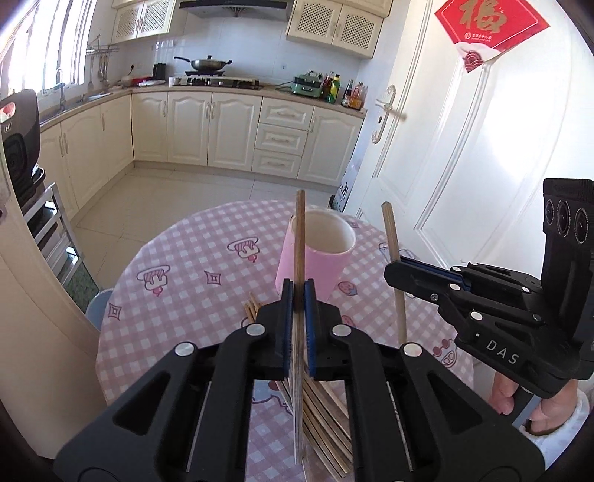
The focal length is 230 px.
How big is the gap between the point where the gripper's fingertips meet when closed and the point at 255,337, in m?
0.057

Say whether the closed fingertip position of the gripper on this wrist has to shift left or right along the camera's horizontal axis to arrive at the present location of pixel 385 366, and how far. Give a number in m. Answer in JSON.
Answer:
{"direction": "right", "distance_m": 0.031}

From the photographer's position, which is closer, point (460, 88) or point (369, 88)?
point (460, 88)

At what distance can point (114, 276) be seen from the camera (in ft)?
3.006

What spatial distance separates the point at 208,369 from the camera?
0.215ft

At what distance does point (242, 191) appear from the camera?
177.3cm

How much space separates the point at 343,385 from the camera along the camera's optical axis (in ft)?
0.712

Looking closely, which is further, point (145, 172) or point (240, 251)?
point (145, 172)

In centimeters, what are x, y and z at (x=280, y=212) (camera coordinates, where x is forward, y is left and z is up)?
(45.3, 3.6, 3.2)

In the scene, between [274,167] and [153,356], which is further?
[274,167]

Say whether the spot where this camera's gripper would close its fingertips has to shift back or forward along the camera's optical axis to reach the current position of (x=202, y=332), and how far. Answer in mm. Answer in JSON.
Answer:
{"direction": "forward", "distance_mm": 104}

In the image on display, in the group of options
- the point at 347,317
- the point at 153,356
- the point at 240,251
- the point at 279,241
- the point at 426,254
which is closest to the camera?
the point at 153,356

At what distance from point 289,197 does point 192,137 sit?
3.207 ft

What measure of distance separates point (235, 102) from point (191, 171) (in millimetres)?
733

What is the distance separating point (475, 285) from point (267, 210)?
384 mm

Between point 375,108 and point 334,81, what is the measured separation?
43.7cm

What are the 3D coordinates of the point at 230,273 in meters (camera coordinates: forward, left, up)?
(0.313, 0.097, -0.064)

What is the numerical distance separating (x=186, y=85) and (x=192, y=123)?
0.374 metres

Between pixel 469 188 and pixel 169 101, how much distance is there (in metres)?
2.010

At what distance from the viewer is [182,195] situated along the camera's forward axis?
155.8 cm

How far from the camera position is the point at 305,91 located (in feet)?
5.272

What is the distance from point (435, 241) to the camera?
54.4cm

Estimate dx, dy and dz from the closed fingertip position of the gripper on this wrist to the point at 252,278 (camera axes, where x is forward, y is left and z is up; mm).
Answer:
(186, 66, -36)

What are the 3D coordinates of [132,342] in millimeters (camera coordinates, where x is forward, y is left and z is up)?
(191, 195, -134)

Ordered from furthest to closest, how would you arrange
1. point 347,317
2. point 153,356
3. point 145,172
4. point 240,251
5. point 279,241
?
point 145,172, point 279,241, point 240,251, point 347,317, point 153,356

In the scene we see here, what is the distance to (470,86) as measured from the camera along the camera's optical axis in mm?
367

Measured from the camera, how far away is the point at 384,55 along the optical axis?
130.6 centimetres
